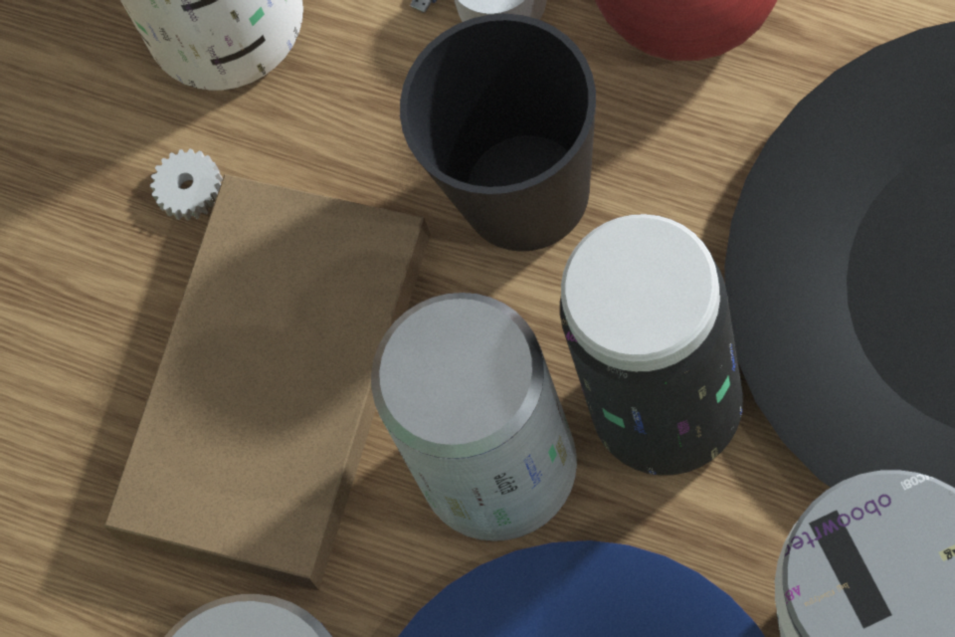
The cup @ (504, 126) or the can @ (476, 415), farther from camera?
A. the can
B. the cup
B.

Work out how far the can @ (476, 415) is from the box @ (268, 381).
A. 0.099 m
B. 0.154 m
B.

Distance from the gear @ (178, 175) to pixel (463, 609)?
A. 0.072 m
B. 0.131 m
C. 0.039 m
D. 0.239 m
D.

How far is the gear @ (178, 175) from me, looking through this camera?
A. 0.244 m
B. 2.576 m
C. 0.535 m
D. 1.174 m
D.

Depth of the box @ (268, 381) from the viewer?
A. 2.040 m
B. 1.120 m
C. 3.714 m
D. 0.615 m
B.

please estimate depth for pixel (463, 609)
A. 1.081 m
B. 0.498 m
C. 2.346 m
D. 0.230 m
A.

